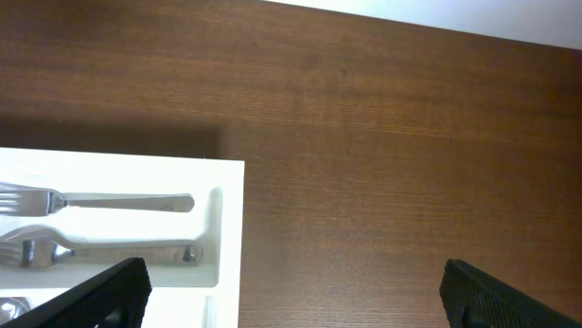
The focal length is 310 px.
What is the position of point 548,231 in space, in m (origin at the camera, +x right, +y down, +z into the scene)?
(0.329, 0.086, 0.389)

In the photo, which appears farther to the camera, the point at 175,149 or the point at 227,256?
the point at 175,149

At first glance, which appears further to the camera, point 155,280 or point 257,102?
point 257,102

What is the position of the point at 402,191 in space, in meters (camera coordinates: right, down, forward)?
(0.133, 0.033, 0.365)

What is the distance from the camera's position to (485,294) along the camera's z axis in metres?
0.074

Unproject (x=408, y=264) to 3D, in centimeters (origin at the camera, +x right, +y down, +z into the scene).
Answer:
(13.5, 11.6, 35.4)

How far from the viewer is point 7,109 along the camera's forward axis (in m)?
0.309

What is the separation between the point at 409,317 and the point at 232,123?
29.5 centimetres

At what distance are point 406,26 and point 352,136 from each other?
6.67 inches

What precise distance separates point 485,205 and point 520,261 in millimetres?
81

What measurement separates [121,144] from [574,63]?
0.605 metres

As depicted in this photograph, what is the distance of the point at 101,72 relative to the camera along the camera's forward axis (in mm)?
328

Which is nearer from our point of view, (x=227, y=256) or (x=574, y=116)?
(x=227, y=256)

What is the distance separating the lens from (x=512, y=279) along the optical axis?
0.373 metres

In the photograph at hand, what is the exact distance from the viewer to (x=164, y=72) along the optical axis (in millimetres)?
338

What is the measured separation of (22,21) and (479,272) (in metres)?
0.450

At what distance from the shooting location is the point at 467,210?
1.230 feet

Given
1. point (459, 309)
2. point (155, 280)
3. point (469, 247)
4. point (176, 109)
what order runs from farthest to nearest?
point (469, 247), point (176, 109), point (155, 280), point (459, 309)

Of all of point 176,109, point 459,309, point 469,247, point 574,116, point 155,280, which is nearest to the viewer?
point 459,309

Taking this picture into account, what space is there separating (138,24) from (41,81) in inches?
4.59

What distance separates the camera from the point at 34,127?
31.0cm

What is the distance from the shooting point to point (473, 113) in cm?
39.4

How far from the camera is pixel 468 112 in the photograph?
393 mm
